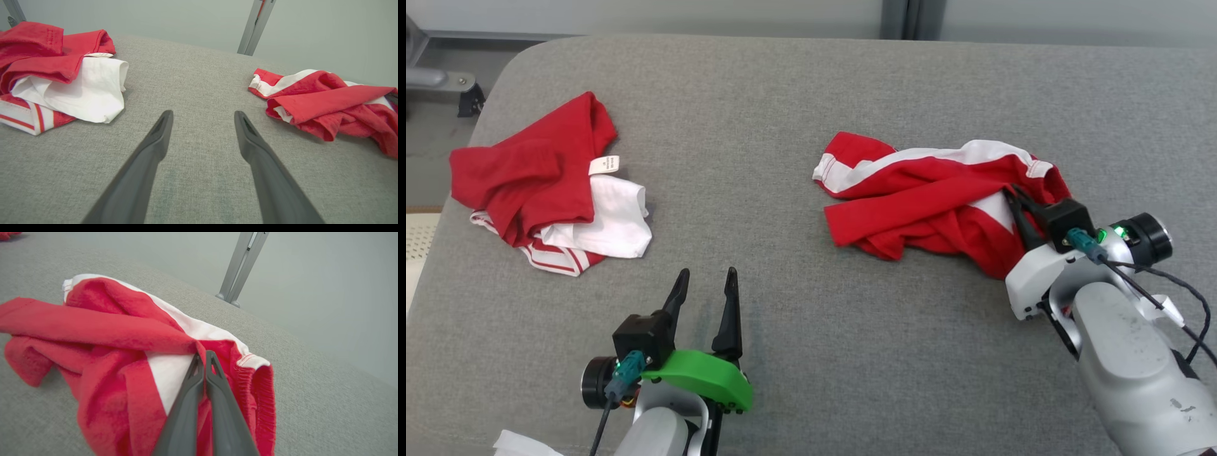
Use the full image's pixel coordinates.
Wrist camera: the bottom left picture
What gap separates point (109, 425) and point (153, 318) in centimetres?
8.2

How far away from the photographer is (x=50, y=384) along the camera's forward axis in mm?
122

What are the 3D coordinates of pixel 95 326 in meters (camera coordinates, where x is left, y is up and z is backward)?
(0.071, 0.012, -0.104)

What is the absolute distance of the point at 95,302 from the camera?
5.14 inches

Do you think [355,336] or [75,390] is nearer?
[75,390]

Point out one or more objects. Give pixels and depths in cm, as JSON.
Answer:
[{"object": "elastic waistband", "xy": [264, 399], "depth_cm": 13.2}]

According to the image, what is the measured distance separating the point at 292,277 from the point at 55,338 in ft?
1.85

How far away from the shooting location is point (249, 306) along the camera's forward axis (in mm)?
578

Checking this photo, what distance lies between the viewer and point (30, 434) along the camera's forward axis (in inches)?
3.90

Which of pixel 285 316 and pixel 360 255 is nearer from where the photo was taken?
pixel 360 255

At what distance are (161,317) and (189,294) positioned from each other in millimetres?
160

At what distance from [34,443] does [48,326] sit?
3.18 inches

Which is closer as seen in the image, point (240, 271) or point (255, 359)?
point (255, 359)

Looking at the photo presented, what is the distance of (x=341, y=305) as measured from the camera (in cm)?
44.9

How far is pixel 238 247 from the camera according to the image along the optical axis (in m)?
0.48

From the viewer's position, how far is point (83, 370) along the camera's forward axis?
0.334ft

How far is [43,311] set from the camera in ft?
0.37

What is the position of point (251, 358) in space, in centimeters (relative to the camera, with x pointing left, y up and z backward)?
(-4.4, -1.3, -12.9)
